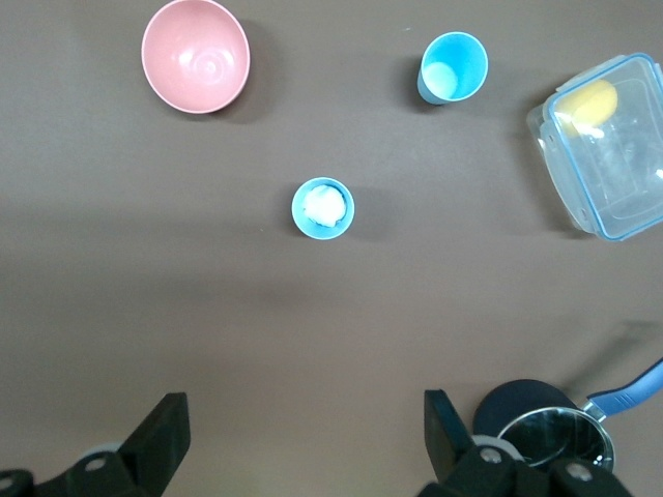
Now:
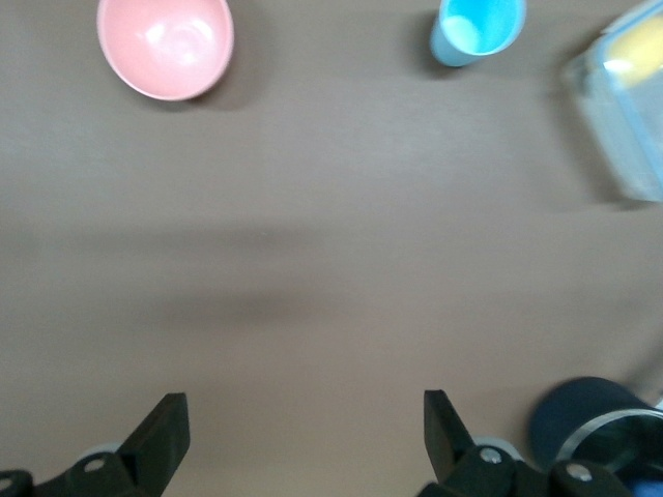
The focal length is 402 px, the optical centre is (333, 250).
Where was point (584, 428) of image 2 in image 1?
[518, 419]
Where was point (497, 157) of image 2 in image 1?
[466, 184]
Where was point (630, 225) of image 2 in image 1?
[575, 251]
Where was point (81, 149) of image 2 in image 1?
[115, 146]
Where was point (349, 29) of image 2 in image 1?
[349, 66]
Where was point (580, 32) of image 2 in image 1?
[543, 85]
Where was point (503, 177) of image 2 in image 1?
[470, 201]
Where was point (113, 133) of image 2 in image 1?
[143, 134]
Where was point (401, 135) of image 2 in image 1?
[385, 157]
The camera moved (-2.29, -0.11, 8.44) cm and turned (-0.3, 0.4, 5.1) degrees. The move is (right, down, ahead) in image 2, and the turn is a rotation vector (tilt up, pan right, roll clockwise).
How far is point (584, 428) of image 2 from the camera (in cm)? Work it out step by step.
In image 1: (518, 419)
Lens distortion: small
Without the rotation = (518, 419) rotated by (0.3, -0.4, -5.1) degrees = (528, 399)
Parallax in x = 528 - 584 = -56 px
Pixels from centre = 528 - 333 = 195 px
Depth = (focal length * move right - pixels from centre * move ahead) / parallax = (402 * (-2.29) - 195 * 8.44) / (-56) = (-920.58 - 1645.8) / (-56) = -2566.38 / (-56) = 45.8 cm
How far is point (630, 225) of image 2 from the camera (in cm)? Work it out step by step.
In image 1: (575, 251)
Lens distortion: small
Without the rotation = (575, 251) rotated by (0.3, -0.4, -5.1) degrees = (570, 228)
Parallax in x = 570 - 630 = -60 px
Pixels from centre = 570 - 333 = 237 px
Depth = (focal length * move right - pixels from centre * move ahead) / parallax = (402 * (-2.29) - 237 * 8.44) / (-60) = (-920.58 - 2000.28) / (-60) = -2920.86 / (-60) = 48.7 cm
